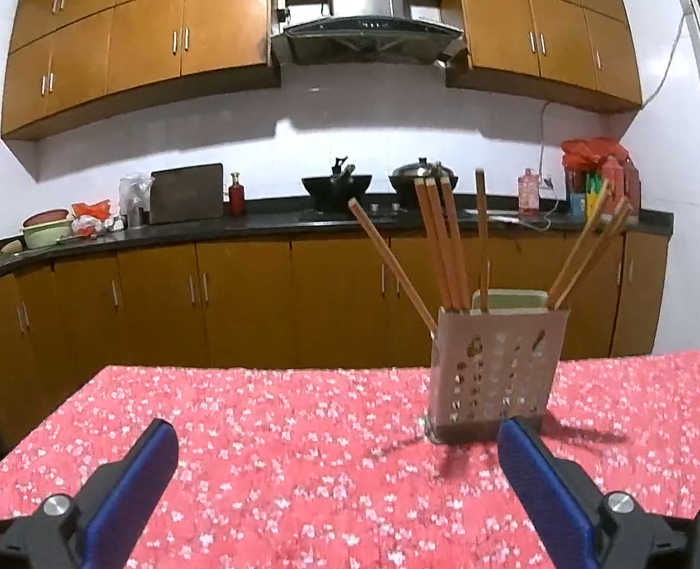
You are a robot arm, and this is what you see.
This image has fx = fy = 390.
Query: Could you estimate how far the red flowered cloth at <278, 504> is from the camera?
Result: Approx. 0.29 meters.
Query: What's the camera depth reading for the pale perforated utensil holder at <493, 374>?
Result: Approx. 0.36 meters.
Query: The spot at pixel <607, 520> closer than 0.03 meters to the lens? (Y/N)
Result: N.
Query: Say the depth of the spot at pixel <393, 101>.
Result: Approx. 1.93 meters.
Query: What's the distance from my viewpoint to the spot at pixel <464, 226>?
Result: Approx. 1.52 meters.
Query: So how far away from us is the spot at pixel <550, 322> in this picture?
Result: Approx. 0.34 meters.
